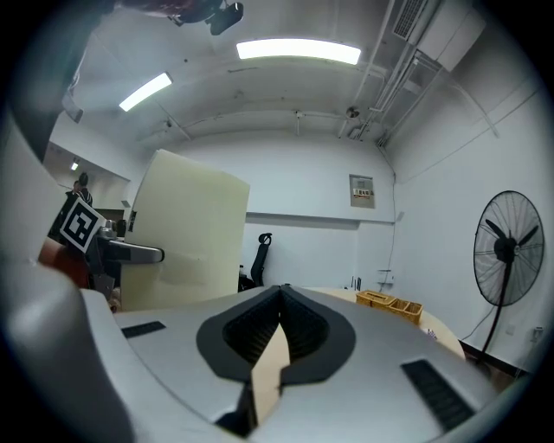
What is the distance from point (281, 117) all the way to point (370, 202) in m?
1.99

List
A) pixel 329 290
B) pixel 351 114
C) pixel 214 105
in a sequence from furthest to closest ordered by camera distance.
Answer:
pixel 214 105 → pixel 351 114 → pixel 329 290

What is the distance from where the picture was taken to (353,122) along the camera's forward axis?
5.561 feet

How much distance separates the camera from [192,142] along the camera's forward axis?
86.18 inches

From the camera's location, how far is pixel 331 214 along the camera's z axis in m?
1.85

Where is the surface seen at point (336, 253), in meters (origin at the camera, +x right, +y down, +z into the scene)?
(0.869, 0.478, 1.867)

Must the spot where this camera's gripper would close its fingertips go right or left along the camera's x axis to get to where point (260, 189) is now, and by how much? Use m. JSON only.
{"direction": "left", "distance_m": 0.283}

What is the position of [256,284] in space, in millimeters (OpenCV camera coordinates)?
(-262, 733, 1433)

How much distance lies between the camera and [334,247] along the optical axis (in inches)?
73.98

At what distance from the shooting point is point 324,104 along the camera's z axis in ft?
4.97

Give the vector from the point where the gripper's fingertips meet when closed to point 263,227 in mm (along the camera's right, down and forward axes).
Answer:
(-229, 44, 1869)

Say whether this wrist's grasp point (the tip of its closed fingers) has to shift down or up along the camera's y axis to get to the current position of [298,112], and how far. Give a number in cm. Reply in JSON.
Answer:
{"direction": "up", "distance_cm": 165.7}

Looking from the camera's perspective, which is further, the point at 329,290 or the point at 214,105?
the point at 214,105

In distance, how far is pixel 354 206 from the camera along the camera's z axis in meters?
1.84

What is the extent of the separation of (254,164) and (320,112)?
4.371 ft

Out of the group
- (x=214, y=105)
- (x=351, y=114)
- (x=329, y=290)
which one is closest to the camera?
(x=329, y=290)

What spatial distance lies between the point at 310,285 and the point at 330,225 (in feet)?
3.19

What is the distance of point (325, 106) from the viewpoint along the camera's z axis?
61.16 inches

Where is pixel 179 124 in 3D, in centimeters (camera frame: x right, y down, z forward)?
(-192.2, -188.8, 181.1)

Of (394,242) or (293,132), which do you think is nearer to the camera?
(394,242)

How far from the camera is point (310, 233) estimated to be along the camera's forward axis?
1.92 metres

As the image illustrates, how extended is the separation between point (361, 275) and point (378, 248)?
1.658 feet

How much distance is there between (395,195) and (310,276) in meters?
1.97

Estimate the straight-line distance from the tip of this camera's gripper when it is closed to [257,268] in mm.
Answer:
1530

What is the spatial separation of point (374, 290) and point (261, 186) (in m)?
2.43

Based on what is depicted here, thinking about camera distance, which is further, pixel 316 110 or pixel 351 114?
pixel 316 110

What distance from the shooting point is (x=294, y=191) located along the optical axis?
1.92m
